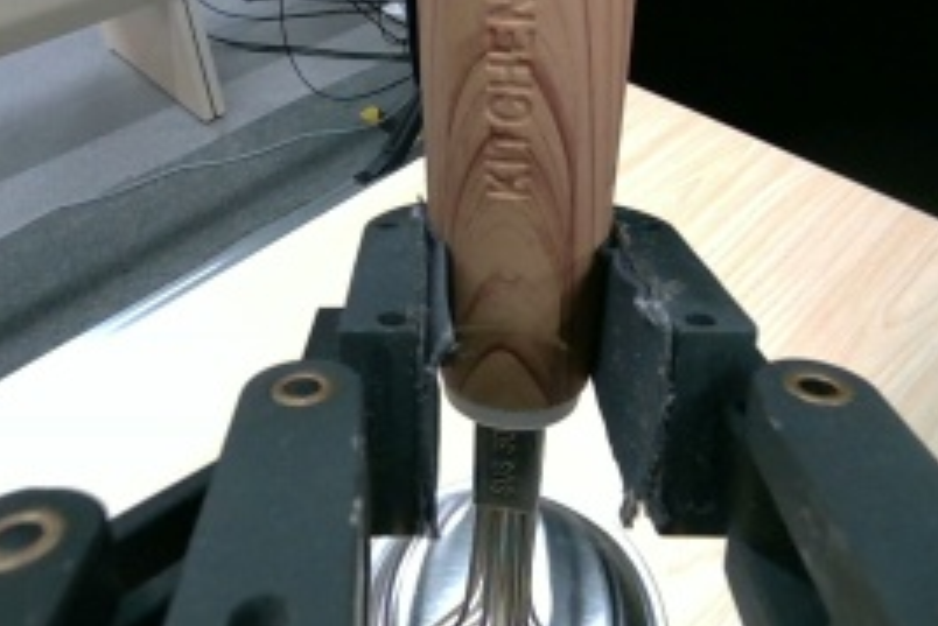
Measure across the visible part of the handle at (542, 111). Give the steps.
Real span: about 2.4 cm
Endpoints: (425, 111), (621, 111)
Apparent span = 621 - 425 = 196 px
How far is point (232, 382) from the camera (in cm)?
46.1
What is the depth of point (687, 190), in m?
0.586
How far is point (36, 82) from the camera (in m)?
2.026
